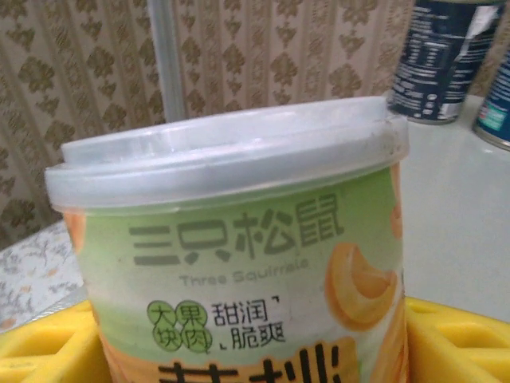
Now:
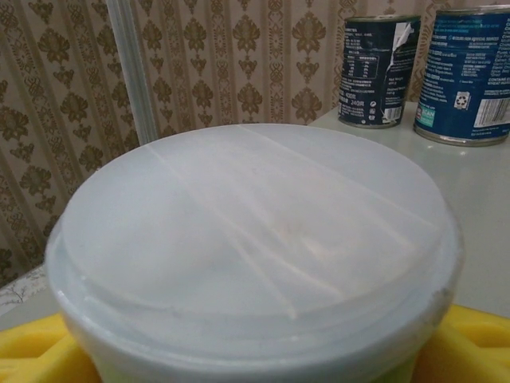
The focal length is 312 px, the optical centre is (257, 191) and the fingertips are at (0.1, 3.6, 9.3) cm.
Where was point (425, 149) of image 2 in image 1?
[481, 153]
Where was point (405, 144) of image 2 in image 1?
[457, 144]
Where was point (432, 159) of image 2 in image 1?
[488, 165]
